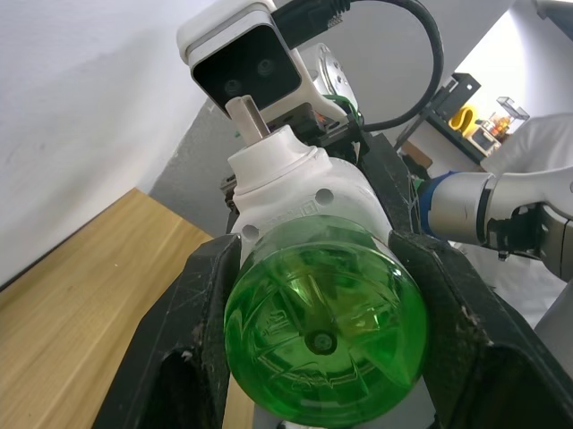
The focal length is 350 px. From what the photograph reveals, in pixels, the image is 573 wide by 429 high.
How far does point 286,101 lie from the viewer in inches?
6.52

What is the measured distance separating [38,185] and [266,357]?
25.7 cm

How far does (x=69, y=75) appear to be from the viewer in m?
0.202

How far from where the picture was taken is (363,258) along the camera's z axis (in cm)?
7.2

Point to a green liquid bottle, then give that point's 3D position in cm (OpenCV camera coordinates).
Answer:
(322,331), at (0.8, 2.6, 7.7)

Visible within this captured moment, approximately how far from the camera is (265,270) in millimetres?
75

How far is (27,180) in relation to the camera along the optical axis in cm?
23.7

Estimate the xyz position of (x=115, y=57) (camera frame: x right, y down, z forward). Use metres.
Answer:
(-0.114, -0.105, 0.236)

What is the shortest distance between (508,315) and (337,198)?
0.053 m

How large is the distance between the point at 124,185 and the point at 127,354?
509mm

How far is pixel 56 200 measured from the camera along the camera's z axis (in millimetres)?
311

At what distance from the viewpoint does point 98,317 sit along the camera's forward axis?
37.2 cm

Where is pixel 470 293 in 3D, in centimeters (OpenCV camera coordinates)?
(3.4, 1.5, 6.4)

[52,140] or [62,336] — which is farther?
[62,336]

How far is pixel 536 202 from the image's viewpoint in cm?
25.4

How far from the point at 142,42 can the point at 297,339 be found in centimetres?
26.0

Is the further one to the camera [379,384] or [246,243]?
[246,243]

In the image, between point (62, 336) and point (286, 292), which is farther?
point (62, 336)
